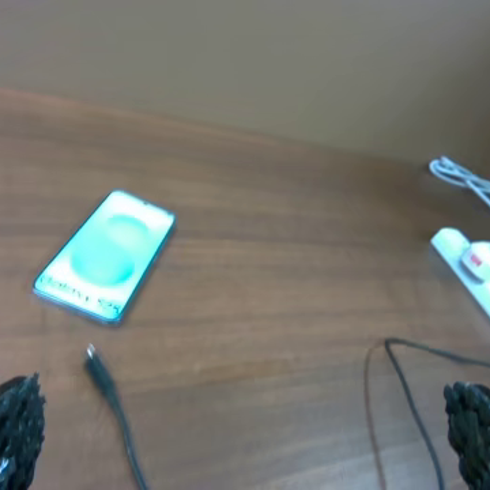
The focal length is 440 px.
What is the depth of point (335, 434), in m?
0.345
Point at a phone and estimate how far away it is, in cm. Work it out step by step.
Location: (89, 279)
Edge pixels: (72, 235), (145, 277)
Size in the image = sqrt((145 - 72)^2 + (277 - 235)^2) = 84 px
Physical size ≈ 6.9 cm
Depth = focal length * physical size / size in the image = 440 * 6.9 / 84 = 36.1 cm
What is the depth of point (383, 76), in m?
0.676
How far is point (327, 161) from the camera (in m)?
0.710
